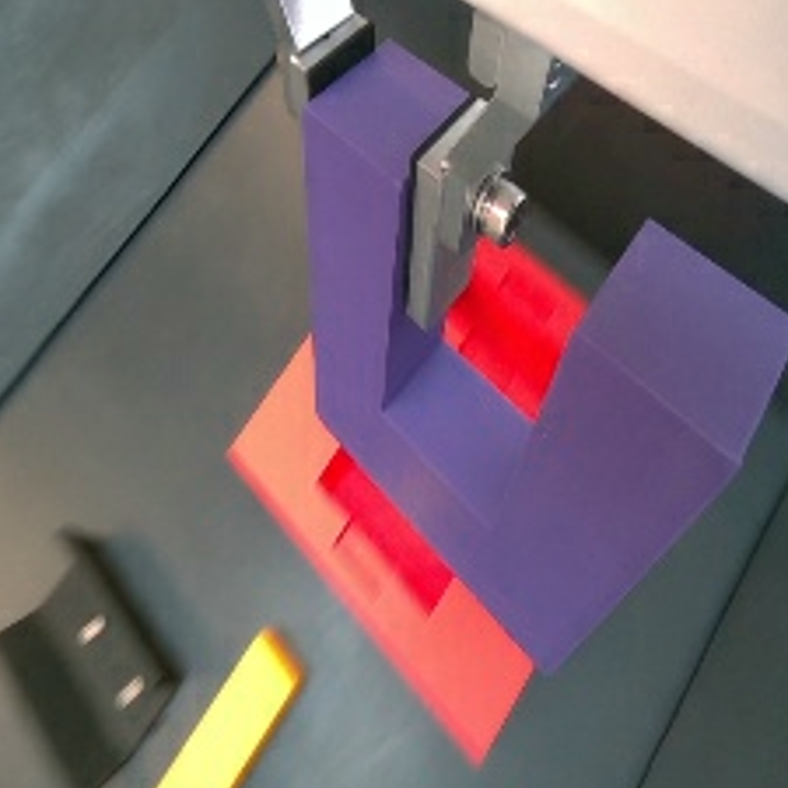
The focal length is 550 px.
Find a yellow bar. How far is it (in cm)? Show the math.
Pixel: (250, 705)
Edge pixels: (207, 715), (257, 747)
Span in the image = √((257 − 207)² + (747 − 715)²) = 59 px
True span ≈ 3.8 cm
Depth = focal length × true span / span in the image = 550 × 3.8 / 59 = 35.4 cm
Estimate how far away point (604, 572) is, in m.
0.121
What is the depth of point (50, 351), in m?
0.513
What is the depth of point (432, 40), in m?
0.478
